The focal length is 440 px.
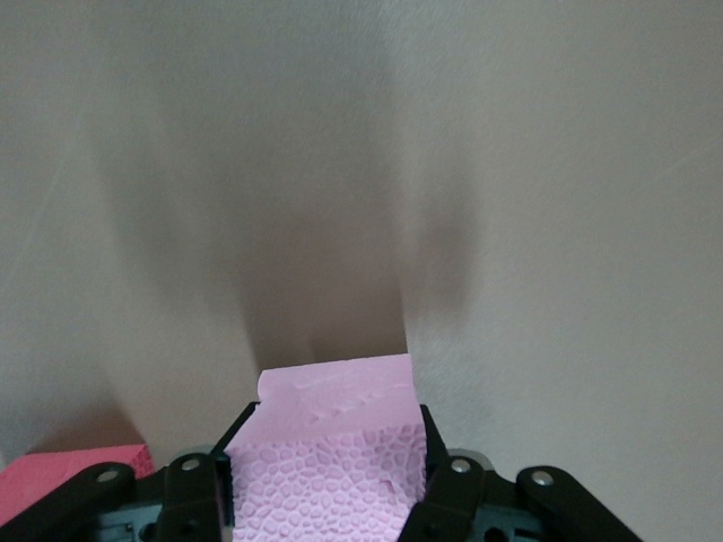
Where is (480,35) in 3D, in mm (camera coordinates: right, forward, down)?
(41, 155, -86)

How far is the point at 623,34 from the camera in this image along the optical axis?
153 mm

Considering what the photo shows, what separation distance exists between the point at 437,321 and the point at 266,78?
11.5cm

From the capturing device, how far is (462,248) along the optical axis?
174 millimetres

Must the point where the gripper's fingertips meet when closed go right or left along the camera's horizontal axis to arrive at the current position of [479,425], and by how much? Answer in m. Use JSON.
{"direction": "right", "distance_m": 0.061}

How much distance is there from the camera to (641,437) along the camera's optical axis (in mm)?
192

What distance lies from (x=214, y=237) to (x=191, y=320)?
3.7 cm

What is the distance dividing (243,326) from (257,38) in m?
0.112

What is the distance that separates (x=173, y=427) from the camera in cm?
19.8

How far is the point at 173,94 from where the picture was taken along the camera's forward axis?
0.536 ft

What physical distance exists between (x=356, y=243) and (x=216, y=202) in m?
0.058

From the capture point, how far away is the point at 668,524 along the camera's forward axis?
20.3 cm

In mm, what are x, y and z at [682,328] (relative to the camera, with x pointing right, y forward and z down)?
(131, 179, 22)

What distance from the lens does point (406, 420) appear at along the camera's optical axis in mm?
128

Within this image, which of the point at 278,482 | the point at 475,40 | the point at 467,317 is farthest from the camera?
the point at 467,317

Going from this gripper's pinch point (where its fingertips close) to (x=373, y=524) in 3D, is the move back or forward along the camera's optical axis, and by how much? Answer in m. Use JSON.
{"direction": "back", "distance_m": 0.039}

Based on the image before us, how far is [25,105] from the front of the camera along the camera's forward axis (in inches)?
6.53

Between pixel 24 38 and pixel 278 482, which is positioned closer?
pixel 278 482

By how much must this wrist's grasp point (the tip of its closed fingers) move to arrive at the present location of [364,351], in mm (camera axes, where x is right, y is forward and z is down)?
(10, 22, -30)

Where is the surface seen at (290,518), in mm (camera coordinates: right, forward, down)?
(-21, 124, 70)

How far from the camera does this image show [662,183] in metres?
0.165

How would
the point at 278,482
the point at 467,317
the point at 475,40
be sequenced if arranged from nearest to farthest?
the point at 278,482 → the point at 475,40 → the point at 467,317

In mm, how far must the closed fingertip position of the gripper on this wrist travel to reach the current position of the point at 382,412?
40

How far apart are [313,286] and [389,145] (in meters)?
0.063

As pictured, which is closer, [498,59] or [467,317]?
[498,59]

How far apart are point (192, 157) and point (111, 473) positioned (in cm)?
11.3

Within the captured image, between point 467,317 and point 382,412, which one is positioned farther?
point 467,317
